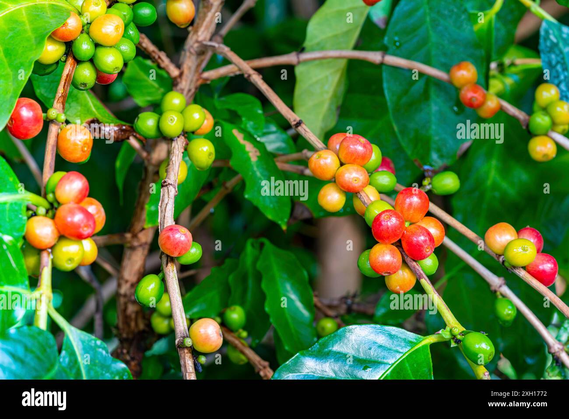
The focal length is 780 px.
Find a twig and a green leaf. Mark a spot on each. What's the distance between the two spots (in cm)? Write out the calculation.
Twig: at (360, 195), depth ~ 32.6 cm
Green leaf: at (362, 356), depth ~ 31.2 cm
Offset in the image plane ~ 6.5 cm
Depth offset = 32.6 - 31.2 = 1.4 cm
Straight-line distance = sqrt(offset in the image plane**2 + depth offset**2) = sqrt(6.5**2 + 1.4**2) = 6.6 cm
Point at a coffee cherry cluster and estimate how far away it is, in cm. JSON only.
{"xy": [404, 232], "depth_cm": 30.8}
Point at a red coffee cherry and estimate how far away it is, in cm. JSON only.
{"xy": [26, 119], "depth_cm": 29.9}
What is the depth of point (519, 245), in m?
0.325
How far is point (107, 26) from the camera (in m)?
0.306
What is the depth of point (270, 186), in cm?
38.3
